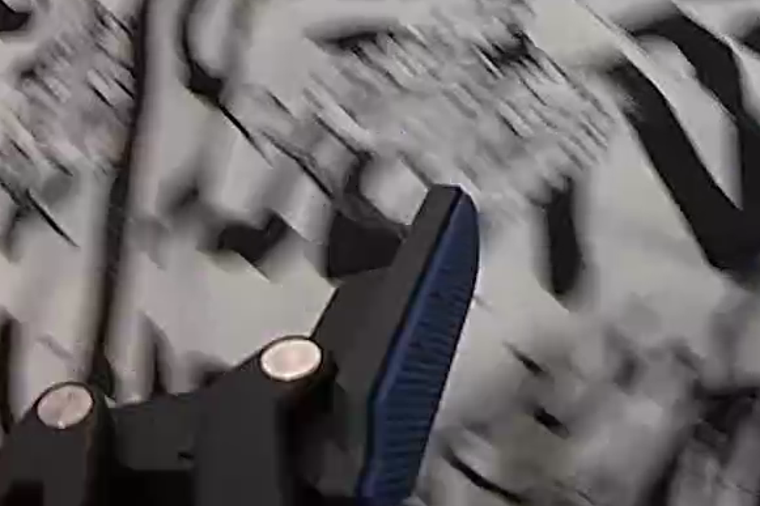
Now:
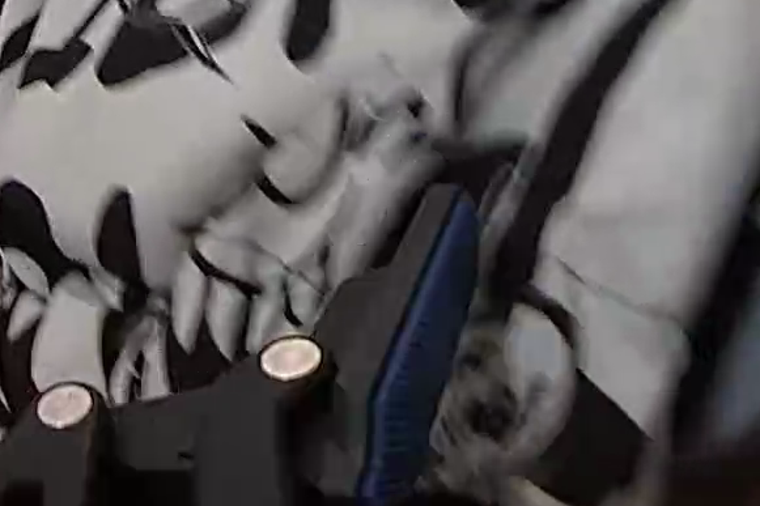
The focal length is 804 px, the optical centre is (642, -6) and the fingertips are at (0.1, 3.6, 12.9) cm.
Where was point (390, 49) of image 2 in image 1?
[649, 293]
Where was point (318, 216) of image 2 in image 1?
[591, 444]
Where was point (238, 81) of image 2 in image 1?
[492, 305]
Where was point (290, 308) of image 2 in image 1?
out of view
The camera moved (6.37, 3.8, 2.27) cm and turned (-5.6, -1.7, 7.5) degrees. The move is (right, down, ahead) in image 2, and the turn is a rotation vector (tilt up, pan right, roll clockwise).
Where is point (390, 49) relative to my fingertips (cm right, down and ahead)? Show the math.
In image 1: (649, 293)
Lens distortion: small
Corrected for the turn = (649, 293) rotated by (5.6, 1.7, -7.5) degrees = (705, 202)
Shift in x = 705 - 390 = 315 px
Pixels from centre = 705 - 642 = 63 px
Depth = (focal length * move right - pixels from centre * move ahead) / shift = (804 * 6.37 - 63 * 2.27) / 315 = (5121.48 - 143.01) / 315 = 4978.47 / 315 = 15.8 cm
Right of the camera = (x - centre x) * depth / focal length = (390 - 642) * 15.8 / 804 = -5.0 cm
Down from the camera = (y - centre y) * depth / focal length = (49 - (-6)) * 15.8 / 804 = 1.1 cm
From the fingertips = (right, down, depth) - fingertips = (-5.0, 1.1, 15.8) - (0.1, 3.6, 12.9) = (-5.1, -2.5, 2.9) cm
Between the fingers? no
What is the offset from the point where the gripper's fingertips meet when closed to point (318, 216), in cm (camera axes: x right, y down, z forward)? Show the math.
In image 1: (591, 444)
Lens distortion: too large to triangulate
Depth ~ 13.5 cm
Right of the camera ~ -6.0 cm
Down from the camera ~ 4.1 cm
From the fingertips = (right, down, depth) - fingertips = (-6.0, 4.1, 13.5) - (0.1, 3.6, 12.9) = (-6.1, 0.5, 0.6) cm
Between the fingers? no
